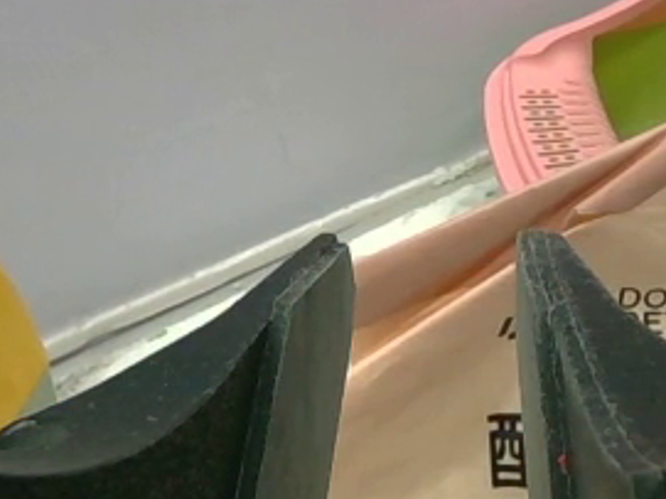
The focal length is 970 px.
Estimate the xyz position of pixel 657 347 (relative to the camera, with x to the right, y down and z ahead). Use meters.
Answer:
(0.032, 0.010, 0.094)

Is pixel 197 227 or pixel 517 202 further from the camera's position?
pixel 197 227

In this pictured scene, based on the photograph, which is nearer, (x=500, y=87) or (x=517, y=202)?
(x=517, y=202)

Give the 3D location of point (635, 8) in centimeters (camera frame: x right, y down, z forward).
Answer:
(20.5, -16.3, 62.2)

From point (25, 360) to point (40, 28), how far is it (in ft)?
0.64

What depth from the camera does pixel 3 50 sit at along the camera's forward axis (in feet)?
1.86

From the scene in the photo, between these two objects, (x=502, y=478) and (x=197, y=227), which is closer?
(x=502, y=478)

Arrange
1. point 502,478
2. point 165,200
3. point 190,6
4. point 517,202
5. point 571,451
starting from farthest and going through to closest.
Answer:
1. point 165,200
2. point 190,6
3. point 502,478
4. point 517,202
5. point 571,451

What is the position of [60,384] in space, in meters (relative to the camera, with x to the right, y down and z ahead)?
(-0.165, 0.081, 0.639)

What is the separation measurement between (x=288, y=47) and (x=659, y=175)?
0.42m

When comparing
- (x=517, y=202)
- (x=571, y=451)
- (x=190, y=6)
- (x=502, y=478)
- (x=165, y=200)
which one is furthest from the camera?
(x=165, y=200)

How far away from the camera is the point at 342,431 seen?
258 mm

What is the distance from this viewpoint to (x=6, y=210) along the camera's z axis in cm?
61.9

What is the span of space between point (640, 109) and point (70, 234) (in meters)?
0.40

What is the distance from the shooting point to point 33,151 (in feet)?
1.99

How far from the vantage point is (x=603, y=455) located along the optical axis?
0.217ft

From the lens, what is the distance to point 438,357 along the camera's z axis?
10.07 inches

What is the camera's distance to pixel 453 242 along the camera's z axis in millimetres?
245

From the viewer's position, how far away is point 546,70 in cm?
61.6

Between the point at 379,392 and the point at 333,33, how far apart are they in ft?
1.39

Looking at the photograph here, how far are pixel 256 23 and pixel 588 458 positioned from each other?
571 mm

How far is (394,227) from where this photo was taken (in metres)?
0.68
